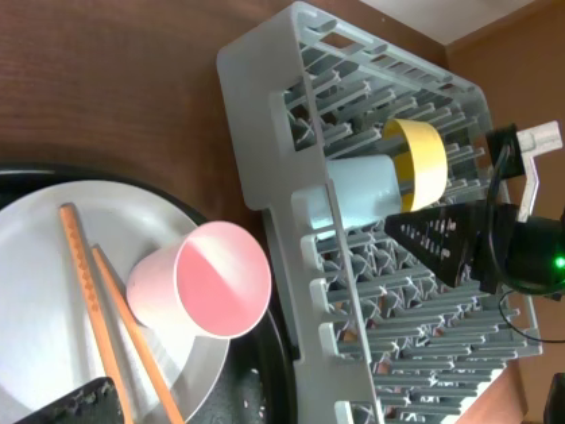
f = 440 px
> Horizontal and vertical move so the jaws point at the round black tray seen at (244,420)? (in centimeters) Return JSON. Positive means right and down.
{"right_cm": -7.9, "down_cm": 23.2}
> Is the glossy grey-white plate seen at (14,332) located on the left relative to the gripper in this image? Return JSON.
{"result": true}
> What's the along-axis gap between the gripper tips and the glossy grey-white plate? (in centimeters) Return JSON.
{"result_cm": 14.1}
